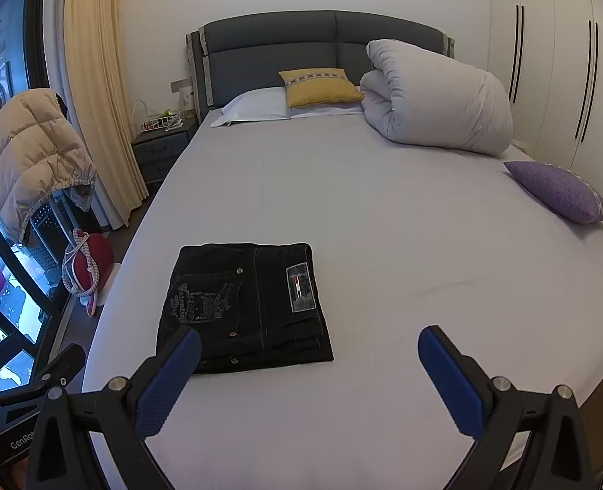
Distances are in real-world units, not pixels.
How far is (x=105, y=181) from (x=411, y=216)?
1.62 m

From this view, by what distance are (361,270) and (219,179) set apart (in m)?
0.54

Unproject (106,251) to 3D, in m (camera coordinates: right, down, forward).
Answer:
(-0.992, 0.031, 1.093)

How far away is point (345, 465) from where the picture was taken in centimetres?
23.0

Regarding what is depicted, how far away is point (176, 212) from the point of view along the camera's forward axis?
0.66 m

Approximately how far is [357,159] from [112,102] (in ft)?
5.15

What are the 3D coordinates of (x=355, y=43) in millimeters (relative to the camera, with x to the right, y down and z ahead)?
(341, -1332, 1367)

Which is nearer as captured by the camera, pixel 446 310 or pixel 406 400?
pixel 406 400

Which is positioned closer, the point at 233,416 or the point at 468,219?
the point at 233,416

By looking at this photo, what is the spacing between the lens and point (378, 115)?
101.4 cm

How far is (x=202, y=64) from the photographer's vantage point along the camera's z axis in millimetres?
1368

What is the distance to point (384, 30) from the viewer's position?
1.29 meters

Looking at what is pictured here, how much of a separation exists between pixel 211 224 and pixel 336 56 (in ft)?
4.93

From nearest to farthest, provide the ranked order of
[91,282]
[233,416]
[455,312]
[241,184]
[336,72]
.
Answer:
1. [233,416]
2. [455,312]
3. [241,184]
4. [91,282]
5. [336,72]

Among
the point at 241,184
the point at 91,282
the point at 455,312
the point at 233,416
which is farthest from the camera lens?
the point at 91,282

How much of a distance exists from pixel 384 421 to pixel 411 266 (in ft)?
0.95

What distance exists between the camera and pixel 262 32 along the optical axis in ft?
4.20

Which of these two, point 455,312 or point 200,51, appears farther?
point 200,51

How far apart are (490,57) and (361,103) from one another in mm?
1484

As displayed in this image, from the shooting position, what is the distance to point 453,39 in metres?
1.33

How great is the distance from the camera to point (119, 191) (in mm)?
1395

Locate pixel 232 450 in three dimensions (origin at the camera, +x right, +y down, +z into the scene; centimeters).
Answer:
(-8.6, 24.8, 24.6)

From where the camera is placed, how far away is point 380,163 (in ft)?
2.62
